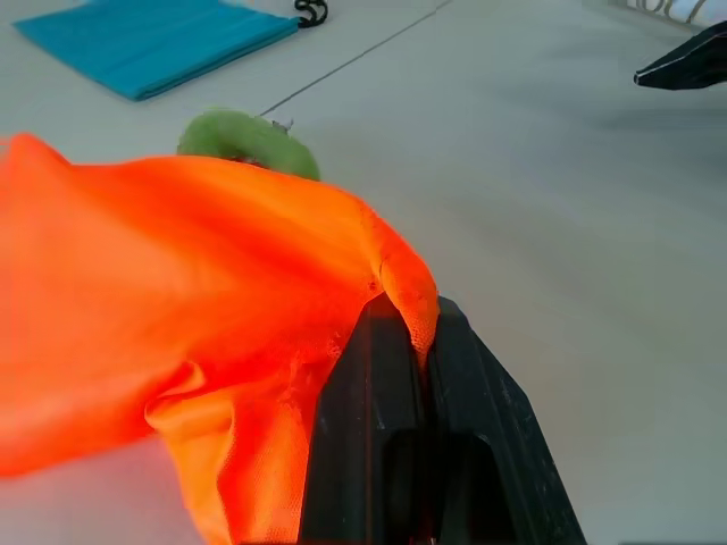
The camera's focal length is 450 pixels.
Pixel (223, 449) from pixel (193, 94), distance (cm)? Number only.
25.3

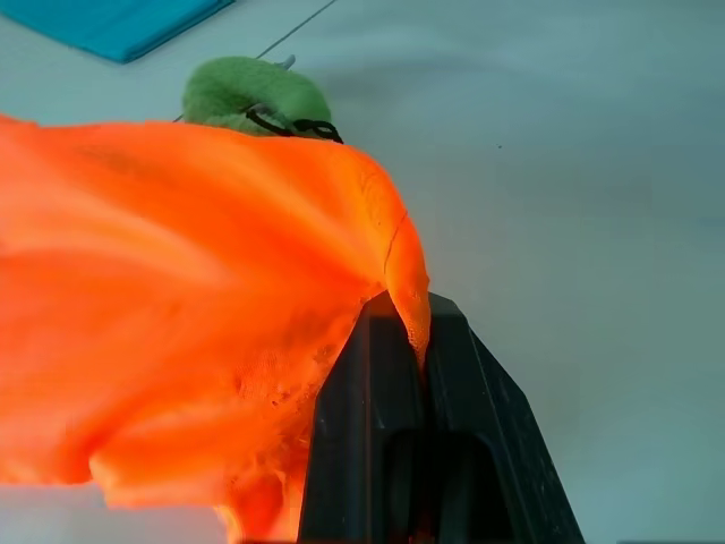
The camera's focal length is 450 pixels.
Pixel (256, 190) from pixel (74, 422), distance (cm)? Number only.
7.6

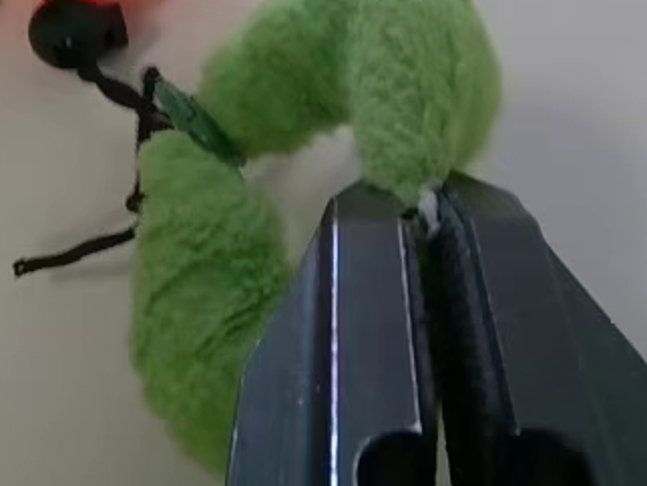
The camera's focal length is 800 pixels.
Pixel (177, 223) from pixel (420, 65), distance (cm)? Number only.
3.8

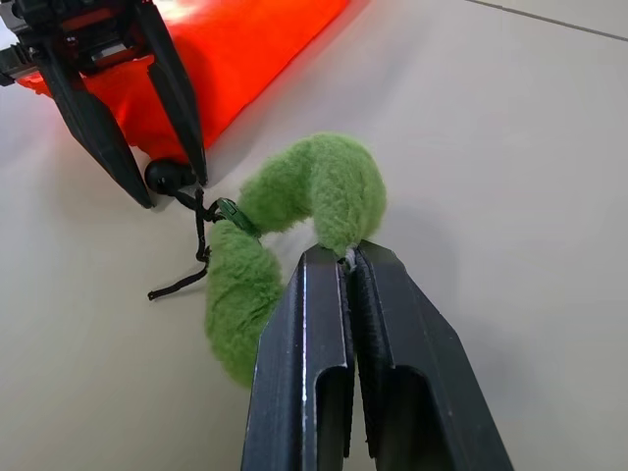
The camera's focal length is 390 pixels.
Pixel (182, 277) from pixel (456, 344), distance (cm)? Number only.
12.1

